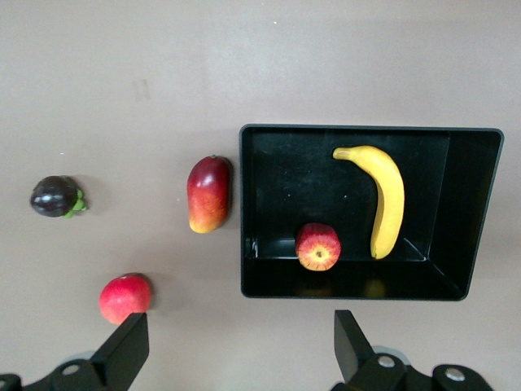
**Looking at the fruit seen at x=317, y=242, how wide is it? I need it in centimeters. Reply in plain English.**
In reality, the fruit seen at x=317, y=242 is 7 cm wide.

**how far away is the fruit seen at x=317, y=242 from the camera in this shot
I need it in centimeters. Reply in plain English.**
The distance between the lens and the fruit seen at x=317, y=242 is 46 cm.

